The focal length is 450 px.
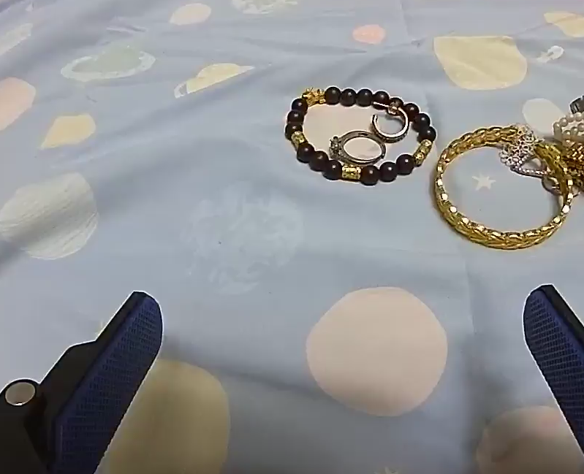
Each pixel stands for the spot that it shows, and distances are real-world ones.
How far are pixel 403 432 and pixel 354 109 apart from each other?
14.3 centimetres

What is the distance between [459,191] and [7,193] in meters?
0.219

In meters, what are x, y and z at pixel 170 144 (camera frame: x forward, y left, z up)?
(0.205, 0.058, 0.042)

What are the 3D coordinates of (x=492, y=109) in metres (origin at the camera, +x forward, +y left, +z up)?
(0.196, -0.096, 0.060)

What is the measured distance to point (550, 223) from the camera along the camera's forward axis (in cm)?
15.5

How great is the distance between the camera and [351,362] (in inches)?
5.68

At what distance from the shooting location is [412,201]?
17.5 centimetres

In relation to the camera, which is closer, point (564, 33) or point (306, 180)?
point (306, 180)

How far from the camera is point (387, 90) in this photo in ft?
0.686

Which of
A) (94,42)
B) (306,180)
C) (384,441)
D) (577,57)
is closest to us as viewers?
(384,441)

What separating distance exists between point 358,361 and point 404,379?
0.053 feet

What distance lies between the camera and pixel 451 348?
141 millimetres

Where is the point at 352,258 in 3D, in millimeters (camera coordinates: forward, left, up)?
(165, -22, -8)

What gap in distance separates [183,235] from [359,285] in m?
0.072

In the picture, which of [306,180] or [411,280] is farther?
[306,180]

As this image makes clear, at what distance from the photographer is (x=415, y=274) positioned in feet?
0.519

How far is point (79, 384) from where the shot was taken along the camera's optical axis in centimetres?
7.9

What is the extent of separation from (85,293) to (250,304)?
0.226 ft

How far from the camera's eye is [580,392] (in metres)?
0.076

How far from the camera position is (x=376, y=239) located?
0.169 meters

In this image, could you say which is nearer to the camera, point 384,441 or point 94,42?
point 384,441

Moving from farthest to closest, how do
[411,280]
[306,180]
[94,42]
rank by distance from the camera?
1. [94,42]
2. [306,180]
3. [411,280]

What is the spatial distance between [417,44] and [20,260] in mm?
227
